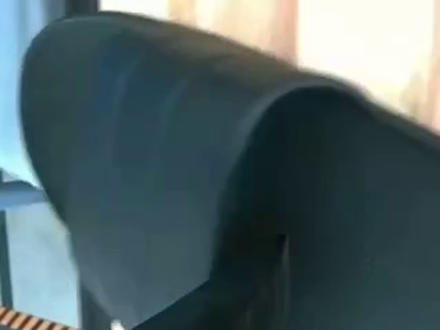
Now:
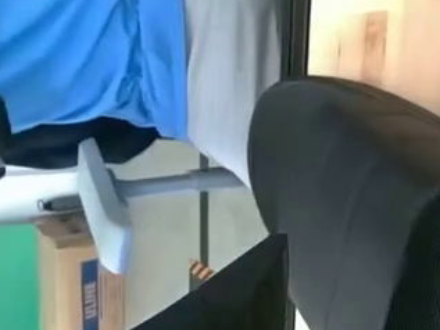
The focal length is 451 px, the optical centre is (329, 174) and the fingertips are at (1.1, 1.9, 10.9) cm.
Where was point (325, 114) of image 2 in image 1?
[118, 44]
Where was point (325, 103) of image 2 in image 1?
[117, 33]
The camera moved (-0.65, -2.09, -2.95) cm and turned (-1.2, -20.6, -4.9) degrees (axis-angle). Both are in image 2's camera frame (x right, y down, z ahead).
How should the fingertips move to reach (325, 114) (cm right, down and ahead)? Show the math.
In image 1: (118, 44)
Lens distortion: small
Corrected for the turn = (118, 44) rotated by (1.2, 20.6, 4.9) degrees = (304, 36)
Parallax in y = 36 − 114 = -78 px
Pixels from centre = 36 − 174 = -138 px
Depth = (focal length × move down − pixels from centre × move ahead) / parallax = (451 × (-2.09) − (-138) × (-2.95)) / (-78) = (-942.59 − 407.1) / (-78) = -1349.69 / (-78) = 17.3 cm
Right of the camera = (x − centre x) × depth / focal length = (325 − 329) × 17.3 / 451 = -0.2 cm
Down from the camera = (y − centre y) × depth / focal length = (114 − 174) × 17.3 / 451 = -2.3 cm
From the fingertips = (right, down, depth) − fingertips = (-0.2, -2.3, 17.3) − (1.1, 1.9, 10.9) = (-1.3, -4.2, 6.4) cm
Between the fingers? no
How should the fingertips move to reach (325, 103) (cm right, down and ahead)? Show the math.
In image 1: (117, 33)
Lens distortion: small
Corrected for the turn = (117, 33) rotated by (1.2, 20.6, 4.9) degrees = (304, 26)
Parallax in y = 26 − 103 = -77 px
Pixels from centre = 26 − 174 = -148 px
Depth = (focal length × move down − pixels from centre × move ahead) / parallax = (451 × (-2.09) − (-148) × (-2.95)) / (-77) = (-942.59 − 436.6) / (-77) = -1379.19 / (-77) = 17.9 cm
Right of the camera = (x − centre x) × depth / focal length = (325 − 329) × 17.9 / 451 = -0.2 cm
Down from the camera = (y − centre y) × depth / focal length = (103 − 174) × 17.9 / 451 = -2.8 cm
From the fingertips = (right, down, depth) − fingertips = (-0.2, -2.8, 17.9) − (1.1, 1.9, 10.9) = (-1.3, -4.7, 7.0) cm
Between the fingers? no
